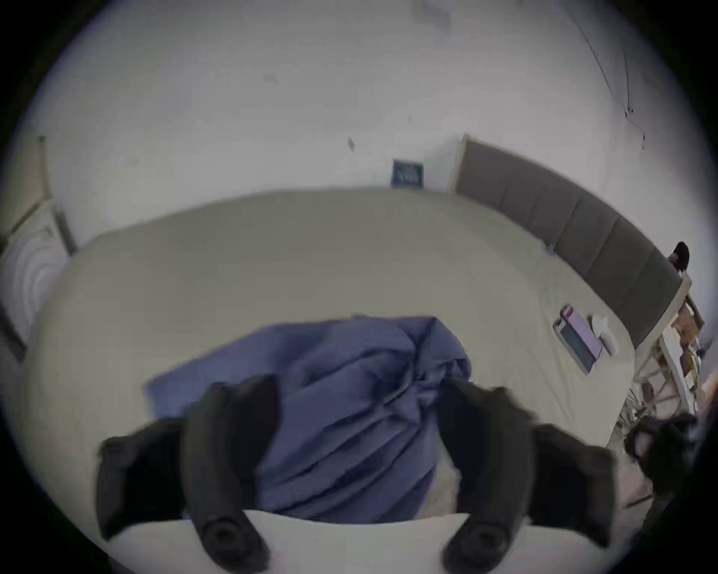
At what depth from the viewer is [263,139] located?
64.7 cm

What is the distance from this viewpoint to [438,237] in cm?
57.2

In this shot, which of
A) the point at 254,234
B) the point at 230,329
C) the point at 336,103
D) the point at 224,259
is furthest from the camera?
the point at 336,103

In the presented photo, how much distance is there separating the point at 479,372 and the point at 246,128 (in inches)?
40.01

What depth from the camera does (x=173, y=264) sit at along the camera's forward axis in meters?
0.376

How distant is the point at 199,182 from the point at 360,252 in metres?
0.771

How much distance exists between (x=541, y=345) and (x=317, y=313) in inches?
17.08

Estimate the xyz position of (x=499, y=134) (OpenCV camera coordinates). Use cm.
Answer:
(90.1, -98.8, 92.7)

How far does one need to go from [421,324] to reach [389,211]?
0.535 metres

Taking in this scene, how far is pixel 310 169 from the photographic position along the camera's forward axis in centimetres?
80.3

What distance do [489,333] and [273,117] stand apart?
971mm

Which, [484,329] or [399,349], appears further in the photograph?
[484,329]

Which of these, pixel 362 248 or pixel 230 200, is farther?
pixel 230 200

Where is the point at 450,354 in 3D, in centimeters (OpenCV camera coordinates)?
(10.3, 7.5, 21.7)

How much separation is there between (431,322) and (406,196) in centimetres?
74.3

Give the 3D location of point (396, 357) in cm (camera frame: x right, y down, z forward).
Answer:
(4.0, 7.6, 22.0)

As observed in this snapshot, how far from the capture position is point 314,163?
790 mm

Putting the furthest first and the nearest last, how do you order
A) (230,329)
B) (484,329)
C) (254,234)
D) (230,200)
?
(230,200) > (254,234) > (484,329) > (230,329)

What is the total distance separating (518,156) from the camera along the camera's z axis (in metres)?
0.613

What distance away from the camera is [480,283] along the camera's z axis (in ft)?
1.402

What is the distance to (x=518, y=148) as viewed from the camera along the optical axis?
3.370ft

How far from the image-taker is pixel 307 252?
0.450 meters
